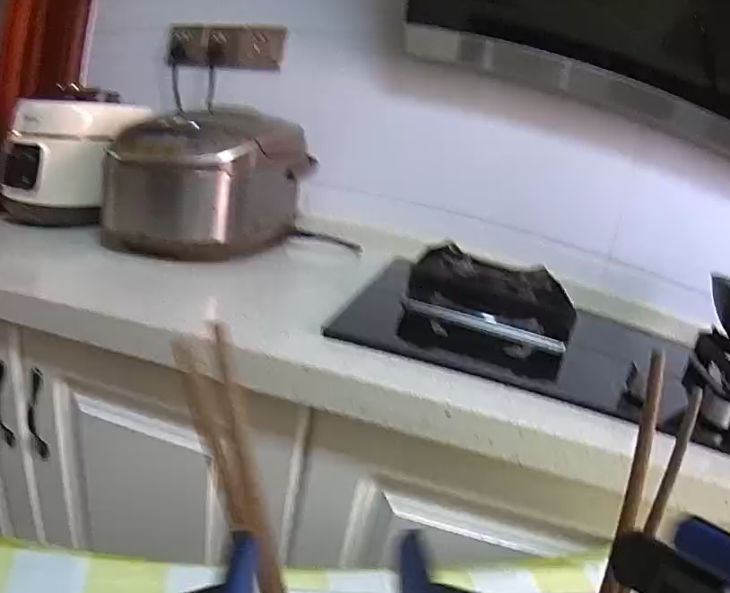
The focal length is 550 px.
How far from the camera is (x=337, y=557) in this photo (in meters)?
0.552

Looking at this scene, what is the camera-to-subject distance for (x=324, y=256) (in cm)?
88.9

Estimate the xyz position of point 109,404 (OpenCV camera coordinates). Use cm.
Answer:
(-29.1, 11.4, 57.5)

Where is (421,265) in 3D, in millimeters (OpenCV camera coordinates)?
(70, -40, 683)

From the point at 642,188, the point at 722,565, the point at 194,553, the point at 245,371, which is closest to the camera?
the point at 722,565

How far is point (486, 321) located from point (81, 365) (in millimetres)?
478

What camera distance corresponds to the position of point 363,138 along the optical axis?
3.331ft

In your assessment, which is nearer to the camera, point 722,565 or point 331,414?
point 722,565

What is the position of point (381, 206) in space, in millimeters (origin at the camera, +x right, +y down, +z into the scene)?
(32, -170, 1037)

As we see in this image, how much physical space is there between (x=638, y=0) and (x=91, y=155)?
0.888 meters

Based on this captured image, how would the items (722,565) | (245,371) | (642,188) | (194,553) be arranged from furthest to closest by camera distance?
(642,188)
(194,553)
(245,371)
(722,565)

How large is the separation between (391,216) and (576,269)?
14.06 inches

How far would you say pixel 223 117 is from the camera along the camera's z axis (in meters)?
0.760

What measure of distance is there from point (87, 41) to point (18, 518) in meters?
1.020

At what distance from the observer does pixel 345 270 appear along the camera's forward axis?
0.816 m

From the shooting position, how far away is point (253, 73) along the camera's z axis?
1025 mm

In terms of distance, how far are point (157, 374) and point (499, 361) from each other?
0.355 metres

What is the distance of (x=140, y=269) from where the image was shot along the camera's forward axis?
26.62 inches

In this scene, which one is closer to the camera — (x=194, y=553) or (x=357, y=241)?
(x=194, y=553)

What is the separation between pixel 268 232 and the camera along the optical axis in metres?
0.829

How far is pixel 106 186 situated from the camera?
28.47 inches

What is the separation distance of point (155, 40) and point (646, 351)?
3.610 feet

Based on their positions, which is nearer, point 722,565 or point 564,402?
point 722,565
